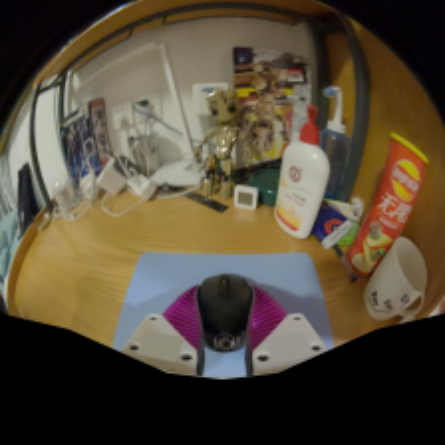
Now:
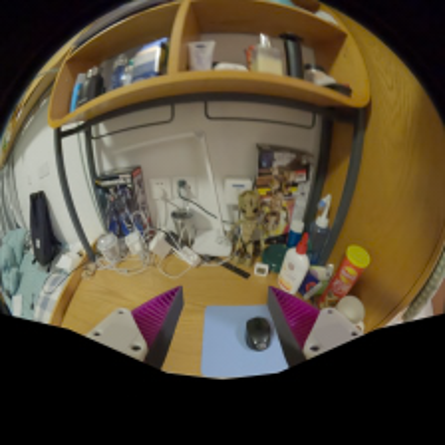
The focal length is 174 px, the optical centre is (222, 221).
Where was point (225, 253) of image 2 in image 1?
[193, 181]
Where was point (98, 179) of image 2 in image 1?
[62, 122]
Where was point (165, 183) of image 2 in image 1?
[126, 108]
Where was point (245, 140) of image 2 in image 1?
[218, 47]
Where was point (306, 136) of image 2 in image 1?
[297, 47]
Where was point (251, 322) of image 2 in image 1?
[209, 285]
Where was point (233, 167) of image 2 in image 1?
[205, 75]
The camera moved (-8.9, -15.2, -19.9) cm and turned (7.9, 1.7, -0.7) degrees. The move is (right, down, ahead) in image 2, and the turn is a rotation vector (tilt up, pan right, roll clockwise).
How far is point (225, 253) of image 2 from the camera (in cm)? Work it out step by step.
Same point in image 1: (193, 181)
Lens distortion: small
Corrected for the turn = (193, 181) rotated by (-7.9, -1.7, 0.7) degrees = (189, 205)
Parallax in y = 205 - 253 = -48 px
Pixels from centre = 205 - 221 = -16 px
Depth = (focal length * move down - pixels from centre * move ahead) / parallax = (174 * (-15.2) - (-16) * (-19.9)) / (-48) = (-2644.8 - 318.4) / (-48) = -2963.2 / (-48) = 61.7 cm
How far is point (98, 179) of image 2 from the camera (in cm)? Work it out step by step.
Same point in image 1: (62, 122)
Lens distortion: too large to triangulate
Estimated depth ~ 51.8 cm
